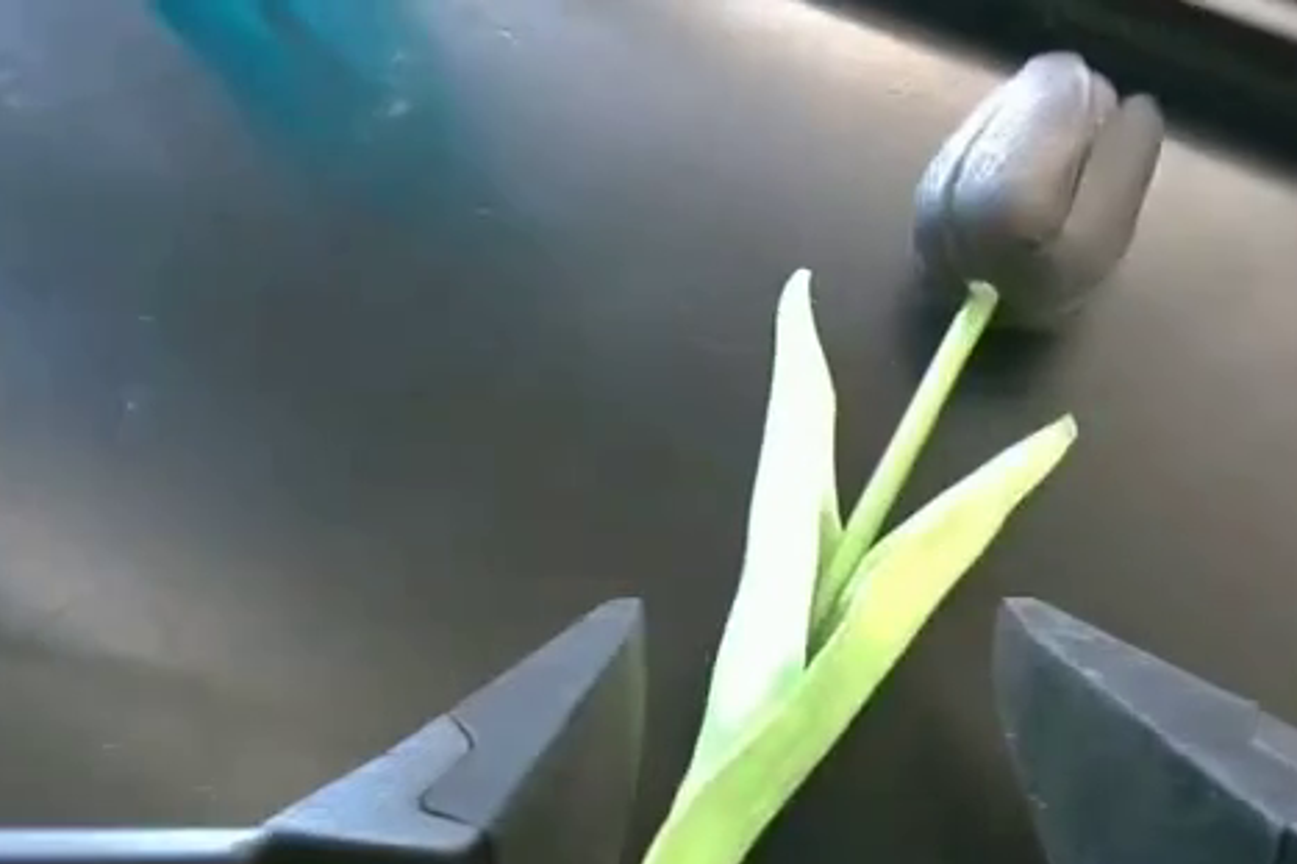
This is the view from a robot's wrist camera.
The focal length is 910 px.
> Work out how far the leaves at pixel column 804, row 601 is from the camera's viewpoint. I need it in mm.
around 135 millimeters
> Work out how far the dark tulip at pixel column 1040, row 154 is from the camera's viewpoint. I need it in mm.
around 138 millimeters
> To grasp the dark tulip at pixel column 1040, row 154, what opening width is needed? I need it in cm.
around 3.4 centimeters
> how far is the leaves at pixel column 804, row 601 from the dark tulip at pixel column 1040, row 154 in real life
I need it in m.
around 0.077 meters
